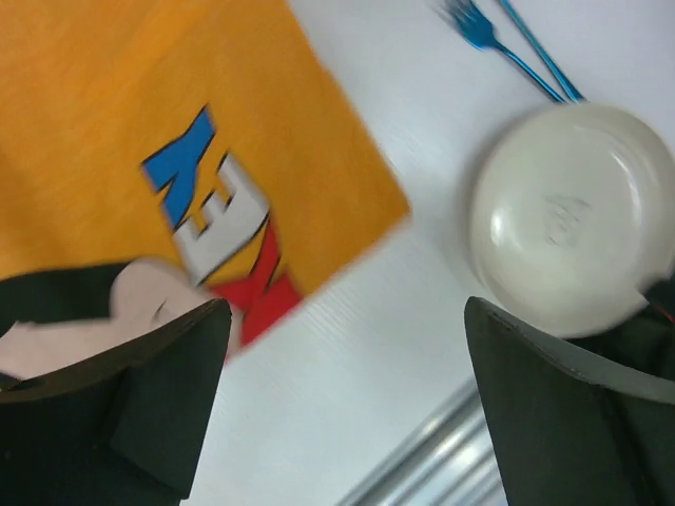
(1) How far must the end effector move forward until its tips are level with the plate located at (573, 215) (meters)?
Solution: 0.183m.
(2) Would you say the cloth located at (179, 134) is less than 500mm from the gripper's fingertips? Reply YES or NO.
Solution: YES.
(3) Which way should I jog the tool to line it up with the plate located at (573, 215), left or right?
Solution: Right.
